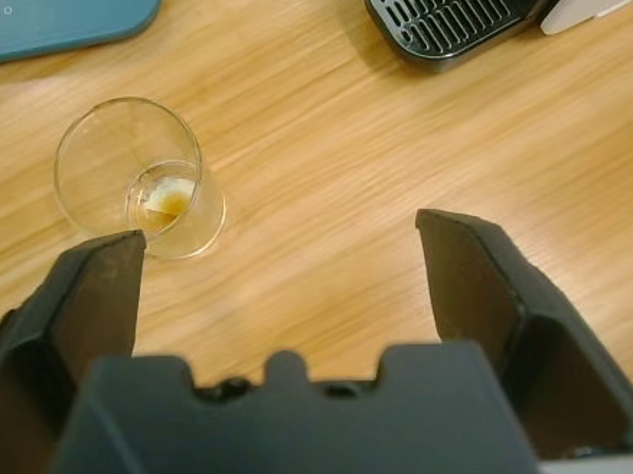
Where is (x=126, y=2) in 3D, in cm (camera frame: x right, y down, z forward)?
(-13.3, -16.4, 29.8)

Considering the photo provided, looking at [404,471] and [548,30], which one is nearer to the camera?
[404,471]

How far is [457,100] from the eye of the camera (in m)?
0.296

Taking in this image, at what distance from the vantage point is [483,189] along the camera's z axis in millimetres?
286

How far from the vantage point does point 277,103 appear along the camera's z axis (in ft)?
0.960

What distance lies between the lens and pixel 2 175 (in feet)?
0.914

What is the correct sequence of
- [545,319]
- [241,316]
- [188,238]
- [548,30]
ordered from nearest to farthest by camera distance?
1. [545,319]
2. [188,238]
3. [241,316]
4. [548,30]

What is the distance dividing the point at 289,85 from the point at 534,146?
0.165 metres

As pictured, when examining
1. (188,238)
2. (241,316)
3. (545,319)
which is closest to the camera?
(545,319)

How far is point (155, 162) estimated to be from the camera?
0.931 feet

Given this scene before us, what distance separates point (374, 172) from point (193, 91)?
0.134 metres

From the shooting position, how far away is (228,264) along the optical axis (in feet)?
0.898

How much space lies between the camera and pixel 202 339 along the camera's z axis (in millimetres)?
265

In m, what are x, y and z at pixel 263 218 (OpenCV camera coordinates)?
(-0.035, -0.012, 0.280)

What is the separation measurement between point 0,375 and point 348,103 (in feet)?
0.870

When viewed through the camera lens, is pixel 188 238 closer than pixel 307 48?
Yes

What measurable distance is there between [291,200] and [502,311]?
0.207m

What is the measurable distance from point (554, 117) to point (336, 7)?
162 mm

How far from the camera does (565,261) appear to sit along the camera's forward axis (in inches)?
11.02

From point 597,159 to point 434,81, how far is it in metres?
0.115

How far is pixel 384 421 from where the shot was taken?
5.0cm

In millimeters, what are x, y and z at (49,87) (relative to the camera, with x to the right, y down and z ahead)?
(-185, -104, 290)

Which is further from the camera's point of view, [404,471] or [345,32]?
[345,32]
